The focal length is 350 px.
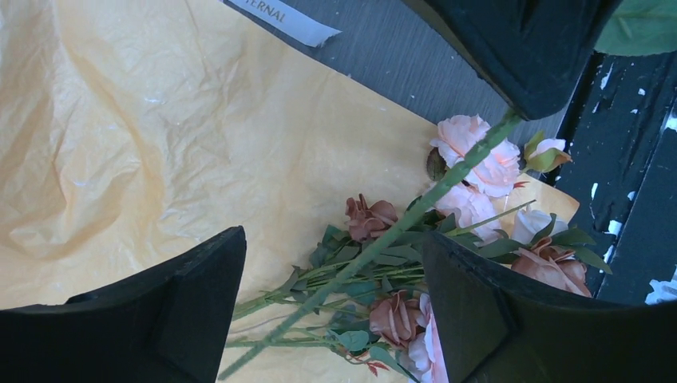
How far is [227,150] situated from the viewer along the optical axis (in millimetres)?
335

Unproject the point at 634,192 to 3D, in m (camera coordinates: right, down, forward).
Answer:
(0.243, 0.000, 0.280)

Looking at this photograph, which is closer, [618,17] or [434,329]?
[618,17]

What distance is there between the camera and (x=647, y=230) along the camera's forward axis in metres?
0.28

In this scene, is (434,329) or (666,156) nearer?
(434,329)

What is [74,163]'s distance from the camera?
325 millimetres

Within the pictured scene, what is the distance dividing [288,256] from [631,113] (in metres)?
0.32

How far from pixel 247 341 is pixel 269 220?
0.12 metres

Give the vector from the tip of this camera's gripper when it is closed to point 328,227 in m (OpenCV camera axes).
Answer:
(-0.006, 0.014, 0.160)

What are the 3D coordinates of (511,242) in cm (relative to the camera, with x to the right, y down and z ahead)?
(11.9, 3.4, 23.6)

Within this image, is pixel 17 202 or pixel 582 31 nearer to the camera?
pixel 582 31

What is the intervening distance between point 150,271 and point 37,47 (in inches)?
12.40

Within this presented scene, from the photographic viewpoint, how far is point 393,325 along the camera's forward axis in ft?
0.85

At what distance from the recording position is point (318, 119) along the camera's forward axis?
33.0cm

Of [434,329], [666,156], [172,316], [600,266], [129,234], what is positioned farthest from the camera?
[129,234]

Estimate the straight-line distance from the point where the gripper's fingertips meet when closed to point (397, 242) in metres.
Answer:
0.12

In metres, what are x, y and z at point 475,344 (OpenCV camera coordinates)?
(0.036, 0.041, 0.091)

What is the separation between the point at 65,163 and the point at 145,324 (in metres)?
0.34

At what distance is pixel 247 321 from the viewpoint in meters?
0.34

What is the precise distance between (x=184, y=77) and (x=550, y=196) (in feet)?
1.10

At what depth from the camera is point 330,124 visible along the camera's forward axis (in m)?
0.33

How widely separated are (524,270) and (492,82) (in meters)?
0.16

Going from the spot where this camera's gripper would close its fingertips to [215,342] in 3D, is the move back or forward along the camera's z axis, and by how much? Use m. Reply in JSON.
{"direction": "back", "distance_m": 0.038}

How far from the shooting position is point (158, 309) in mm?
77

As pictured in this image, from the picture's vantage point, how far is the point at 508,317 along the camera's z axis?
7.3 centimetres

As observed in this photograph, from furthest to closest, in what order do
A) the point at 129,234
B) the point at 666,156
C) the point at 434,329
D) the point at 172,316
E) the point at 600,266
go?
the point at 129,234
the point at 666,156
the point at 434,329
the point at 600,266
the point at 172,316

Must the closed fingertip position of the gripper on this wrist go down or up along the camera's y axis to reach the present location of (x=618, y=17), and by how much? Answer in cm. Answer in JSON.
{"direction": "up", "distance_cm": 6.6}
